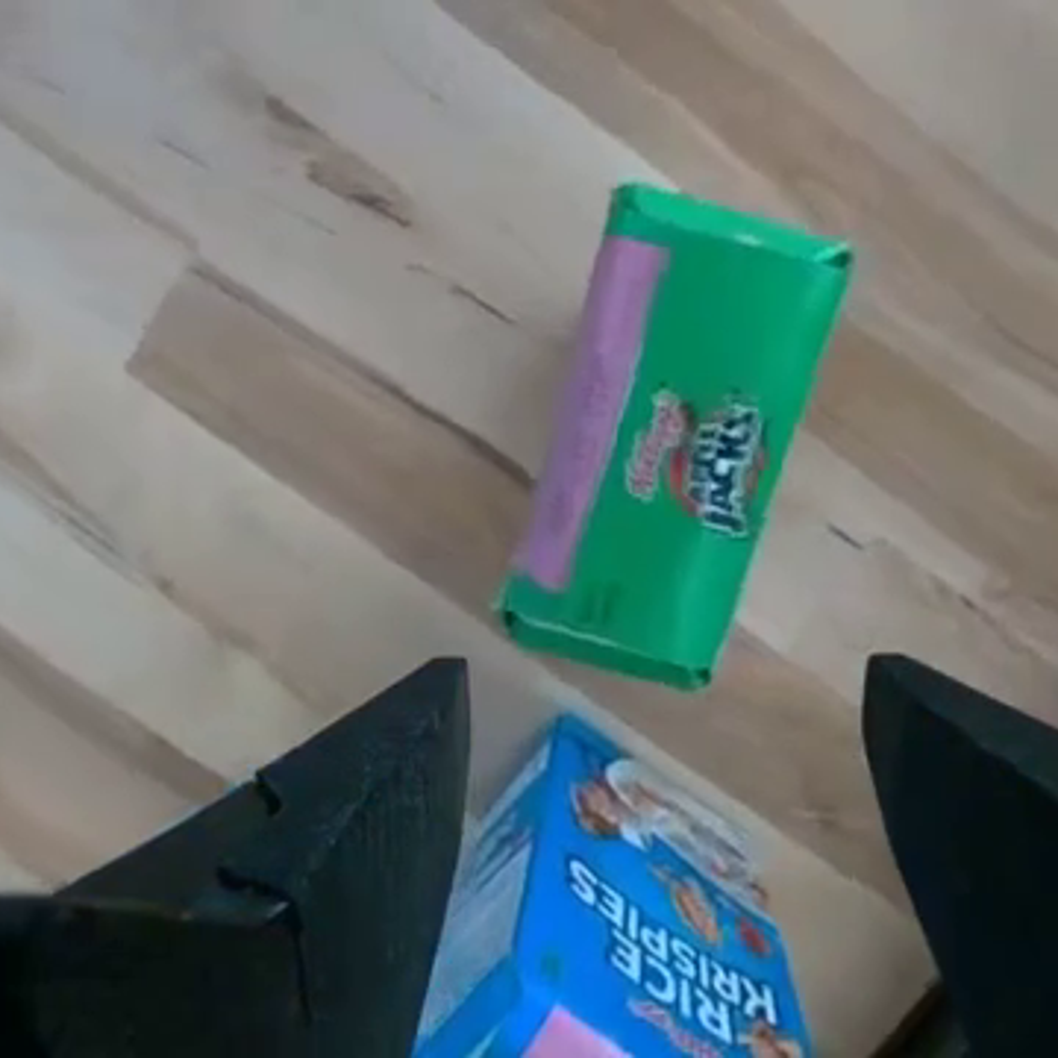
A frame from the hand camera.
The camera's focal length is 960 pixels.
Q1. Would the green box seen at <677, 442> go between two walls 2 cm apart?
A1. No

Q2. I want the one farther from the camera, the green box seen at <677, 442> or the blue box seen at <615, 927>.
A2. My answer is the blue box.

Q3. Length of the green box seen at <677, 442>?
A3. Somewhere around 7.3 cm.

